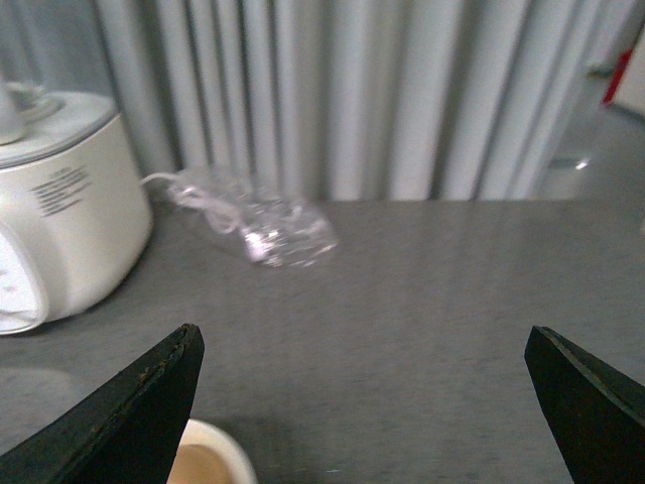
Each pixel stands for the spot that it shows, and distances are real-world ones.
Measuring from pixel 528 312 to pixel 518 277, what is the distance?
0.059m

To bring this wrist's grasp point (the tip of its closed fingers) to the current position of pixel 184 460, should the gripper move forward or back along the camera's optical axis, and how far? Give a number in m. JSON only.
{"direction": "forward", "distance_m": 0.139}

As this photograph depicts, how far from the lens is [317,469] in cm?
28.2

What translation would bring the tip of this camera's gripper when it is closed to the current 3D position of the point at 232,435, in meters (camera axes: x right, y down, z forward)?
(-0.076, 0.119, 0.200)

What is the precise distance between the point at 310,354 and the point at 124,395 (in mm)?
304

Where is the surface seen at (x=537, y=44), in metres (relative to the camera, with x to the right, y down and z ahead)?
(0.266, -0.251, 0.493)

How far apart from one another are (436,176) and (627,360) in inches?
13.77

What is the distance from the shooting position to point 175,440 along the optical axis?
0.289 ft

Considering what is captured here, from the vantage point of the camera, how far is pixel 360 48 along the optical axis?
18.94 inches

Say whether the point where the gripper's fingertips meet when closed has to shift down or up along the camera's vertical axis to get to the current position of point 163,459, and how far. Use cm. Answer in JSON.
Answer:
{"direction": "down", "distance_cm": 2.2}

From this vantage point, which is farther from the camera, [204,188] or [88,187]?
[204,188]

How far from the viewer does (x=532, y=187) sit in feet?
2.039

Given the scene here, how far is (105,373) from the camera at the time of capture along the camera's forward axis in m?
0.341

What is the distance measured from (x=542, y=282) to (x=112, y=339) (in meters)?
0.461

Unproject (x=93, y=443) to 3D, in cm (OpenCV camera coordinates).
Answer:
(-3.6, 3.0, 6.1)

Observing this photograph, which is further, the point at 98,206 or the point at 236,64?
the point at 236,64

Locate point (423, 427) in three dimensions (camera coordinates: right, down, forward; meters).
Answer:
(0.078, 0.140, 0.311)

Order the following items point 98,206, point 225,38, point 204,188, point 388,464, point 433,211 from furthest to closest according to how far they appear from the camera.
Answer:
point 433,211, point 204,188, point 225,38, point 98,206, point 388,464

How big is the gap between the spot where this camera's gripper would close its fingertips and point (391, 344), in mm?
294

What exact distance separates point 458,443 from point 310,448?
0.111m

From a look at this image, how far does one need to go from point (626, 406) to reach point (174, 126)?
0.574 meters

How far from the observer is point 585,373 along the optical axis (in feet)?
0.262

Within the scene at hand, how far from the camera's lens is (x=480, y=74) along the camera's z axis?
517 millimetres

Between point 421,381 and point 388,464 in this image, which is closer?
point 388,464

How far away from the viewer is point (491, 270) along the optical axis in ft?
1.570

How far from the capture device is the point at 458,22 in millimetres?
474

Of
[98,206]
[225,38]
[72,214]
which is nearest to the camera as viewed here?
[72,214]
